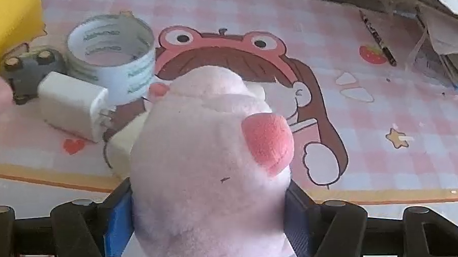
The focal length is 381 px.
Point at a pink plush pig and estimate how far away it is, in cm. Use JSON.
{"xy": [215, 164], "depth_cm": 11.0}
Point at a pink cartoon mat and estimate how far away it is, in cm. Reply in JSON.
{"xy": [372, 124], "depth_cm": 35.0}
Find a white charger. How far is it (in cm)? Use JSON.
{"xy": [72, 103], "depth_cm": 27.2}
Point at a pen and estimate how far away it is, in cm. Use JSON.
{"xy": [378, 37], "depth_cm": 46.6}
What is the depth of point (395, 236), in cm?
7.7
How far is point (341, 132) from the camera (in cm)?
33.7
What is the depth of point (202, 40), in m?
0.415
